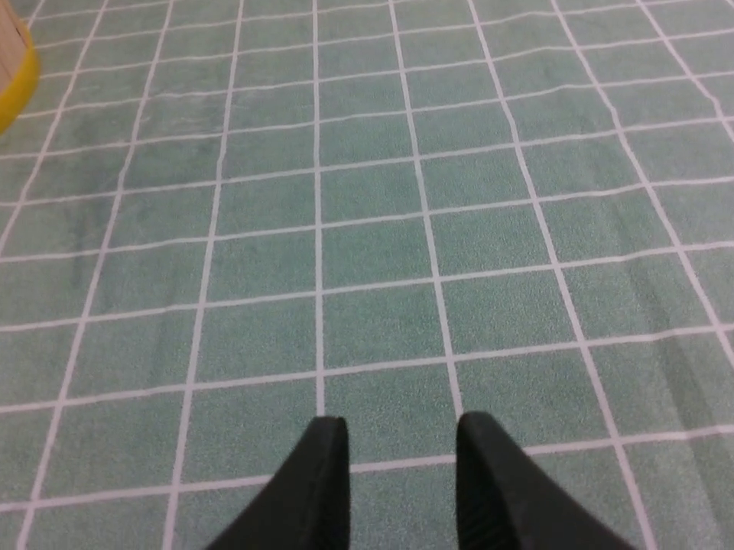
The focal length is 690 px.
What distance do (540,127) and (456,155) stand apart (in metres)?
0.046

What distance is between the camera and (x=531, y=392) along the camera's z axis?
0.242 meters

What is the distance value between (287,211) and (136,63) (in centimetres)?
17.8

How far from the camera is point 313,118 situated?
36.8cm

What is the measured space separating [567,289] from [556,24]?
20.5cm

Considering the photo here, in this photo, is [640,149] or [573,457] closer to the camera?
[573,457]

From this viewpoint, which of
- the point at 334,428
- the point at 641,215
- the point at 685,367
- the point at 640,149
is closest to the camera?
the point at 334,428

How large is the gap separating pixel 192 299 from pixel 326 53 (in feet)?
0.632

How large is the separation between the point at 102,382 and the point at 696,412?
0.697 feet

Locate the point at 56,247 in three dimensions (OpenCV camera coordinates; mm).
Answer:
(-142, -13, 319)

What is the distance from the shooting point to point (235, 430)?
0.800ft

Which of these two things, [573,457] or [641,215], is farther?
[641,215]

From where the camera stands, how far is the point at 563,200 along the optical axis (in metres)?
0.306

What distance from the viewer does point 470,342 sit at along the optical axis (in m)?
0.259

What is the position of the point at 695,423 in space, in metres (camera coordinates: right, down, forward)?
(0.108, 0.049, 0.227)

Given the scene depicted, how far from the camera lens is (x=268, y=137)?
360 millimetres

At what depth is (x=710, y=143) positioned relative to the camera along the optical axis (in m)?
0.321

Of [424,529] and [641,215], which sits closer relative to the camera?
[424,529]

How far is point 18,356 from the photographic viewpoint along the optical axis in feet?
0.908

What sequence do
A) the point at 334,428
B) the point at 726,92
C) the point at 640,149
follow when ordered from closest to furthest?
the point at 334,428 < the point at 640,149 < the point at 726,92

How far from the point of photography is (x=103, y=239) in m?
0.320

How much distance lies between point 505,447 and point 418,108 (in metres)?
0.287

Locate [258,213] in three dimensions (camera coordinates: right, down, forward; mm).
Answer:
(-50, -28, 321)
